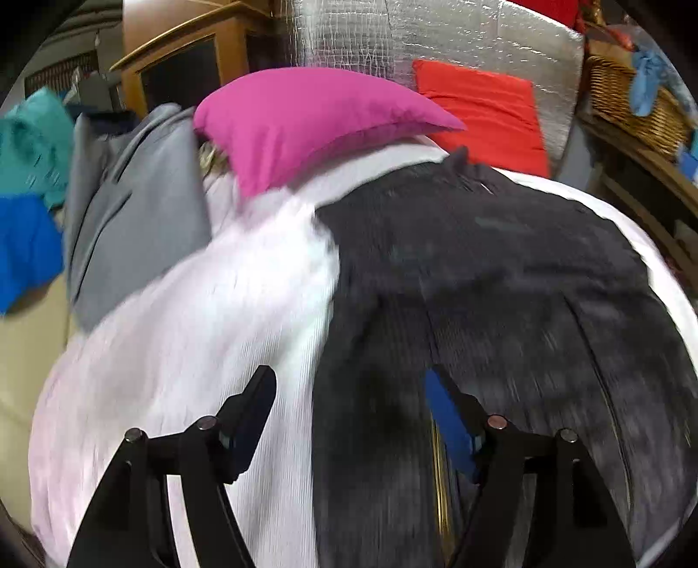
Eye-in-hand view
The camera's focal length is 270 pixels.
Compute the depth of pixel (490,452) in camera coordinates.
Around 6.2 centimeters

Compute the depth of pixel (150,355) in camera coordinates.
Around 20.0 centimeters

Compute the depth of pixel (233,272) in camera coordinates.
Around 27.0 centimeters

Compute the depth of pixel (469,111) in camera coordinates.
Around 54.3 centimeters

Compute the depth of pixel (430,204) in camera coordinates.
Around 29.6 centimeters

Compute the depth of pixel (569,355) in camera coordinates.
Around 15.9 centimeters

